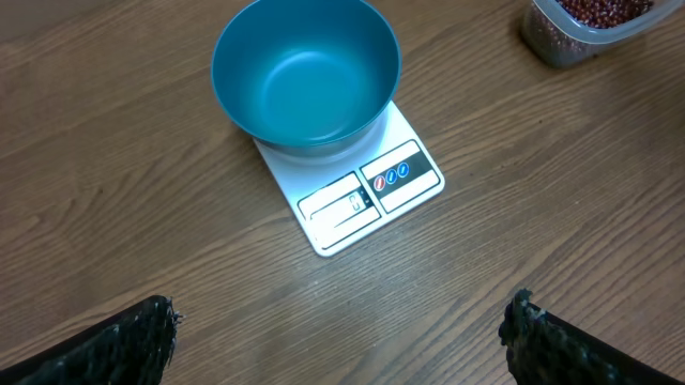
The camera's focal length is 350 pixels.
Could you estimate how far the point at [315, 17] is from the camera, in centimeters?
I'd say 34.5 centimeters.
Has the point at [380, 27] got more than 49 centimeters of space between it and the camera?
No
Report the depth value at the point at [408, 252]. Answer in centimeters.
Its depth is about 35.1 centimeters.
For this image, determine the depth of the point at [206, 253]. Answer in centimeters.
About 35.3 centimeters.
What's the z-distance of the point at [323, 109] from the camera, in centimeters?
The depth is 36.0 centimeters.
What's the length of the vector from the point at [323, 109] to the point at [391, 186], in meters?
Somewhere around 0.105 meters.
